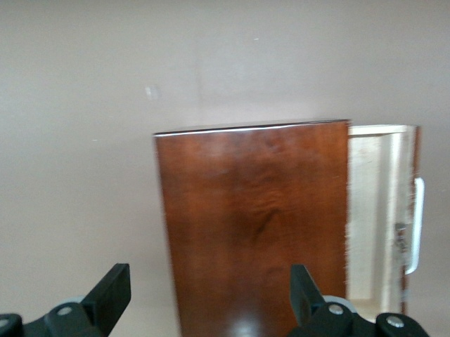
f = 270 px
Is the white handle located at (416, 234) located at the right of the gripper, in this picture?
Yep
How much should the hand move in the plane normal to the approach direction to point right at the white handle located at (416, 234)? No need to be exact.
Aligning the claw with the white handle located at (416, 234) in the gripper frame takes 12 in to the right and 2 in down.
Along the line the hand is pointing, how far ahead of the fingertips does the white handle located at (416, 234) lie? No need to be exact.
Moving straight along its axis, the tool tip reaches the level of the white handle located at (416, 234) after 9 in.
